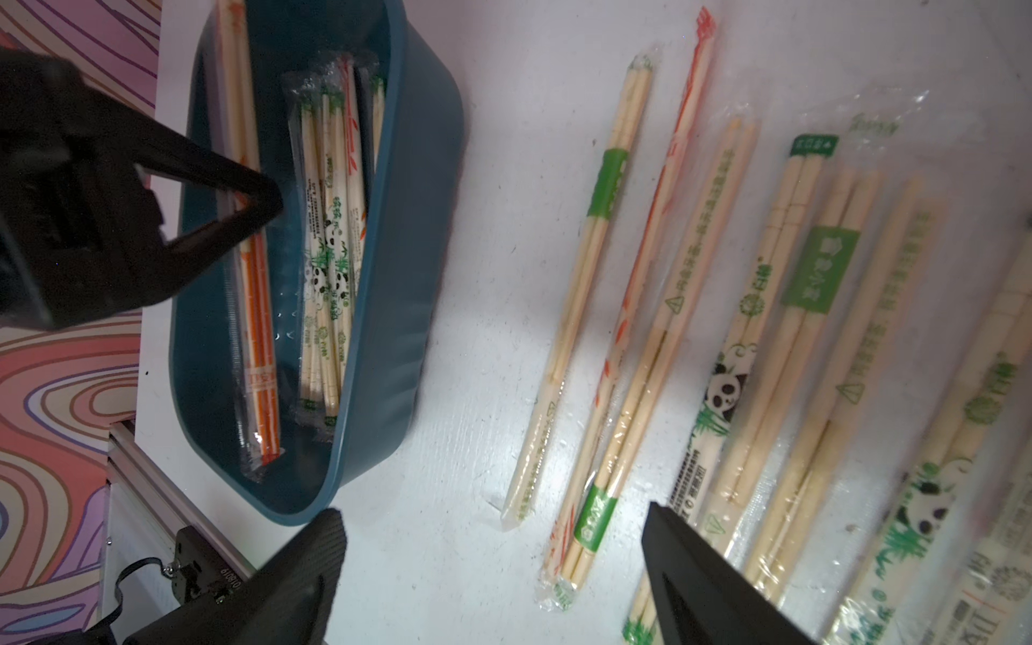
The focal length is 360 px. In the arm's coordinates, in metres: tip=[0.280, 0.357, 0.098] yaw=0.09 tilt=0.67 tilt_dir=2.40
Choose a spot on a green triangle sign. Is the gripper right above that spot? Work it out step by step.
Green triangle sign: at (851, 391)
Spot straight below the gripper: (581, 448)
Gap right in the image: about 0.092 m
Gap up in the image: about 0.031 m
Image right, in the arm's axes = (cos(yaw), sin(yaw)) = (cos(0.09), sin(0.09)) = (0.996, 0.090)
Image up, in the arm's axes = (-sin(yaw), cos(yaw)) = (-0.090, 0.996)
Move = gap right * image right + gap up * image up = 0.092 * (0.996, 0.090) + 0.031 * (-0.090, 0.996) = (0.089, 0.039) m
New position = tip + move = (0.280, 0.357) + (0.089, 0.039) = (0.369, 0.396) m
Distance to move = sqrt(0.089^2 + 0.039^2) = 0.097 m
Lined up (within 0.02 m)? 0.097 >= 0.02, so no
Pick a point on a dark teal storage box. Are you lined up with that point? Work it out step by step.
Dark teal storage box: at (295, 28)
Spot straight below the gripper: (581, 448)
Gap right in the image: about -0.155 m
Gap up in the image: about 0.207 m
Image right, in the arm's axes = (cos(yaw), sin(yaw)) = (cos(0.09), sin(0.09)) = (0.996, 0.090)
Image up, in the arm's axes = (-sin(yaw), cos(yaw)) = (-0.090, 0.996)
Move = gap right * image right + gap up * image up = -0.155 * (0.996, 0.090) + 0.207 * (-0.090, 0.996) = (-0.173, 0.192) m
New position = tip + move = (0.280, 0.357) + (-0.173, 0.192) = (0.107, 0.549) m
Distance to move = sqrt((-0.173)^2 + 0.192^2) = 0.258 m
Lined up (within 0.02 m)? 0.258 >= 0.02, so no
